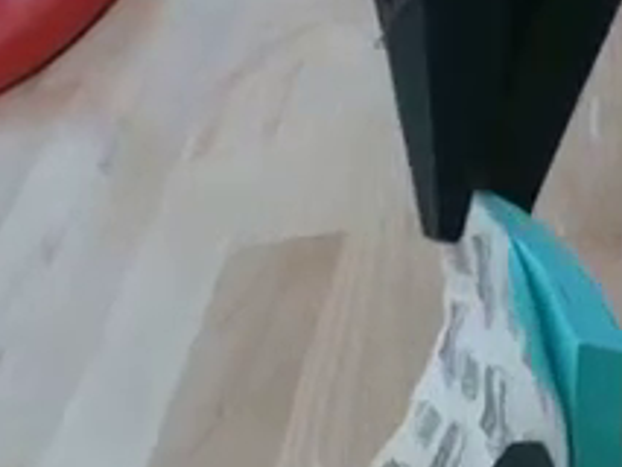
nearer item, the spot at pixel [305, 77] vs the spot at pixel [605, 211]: The spot at pixel [605, 211].
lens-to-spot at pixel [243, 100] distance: 40 cm.
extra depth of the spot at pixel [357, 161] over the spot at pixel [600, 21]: 19 cm.
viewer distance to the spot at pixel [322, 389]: 27 cm.
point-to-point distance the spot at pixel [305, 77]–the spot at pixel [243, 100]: 3 cm.
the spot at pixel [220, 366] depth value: 30 cm.
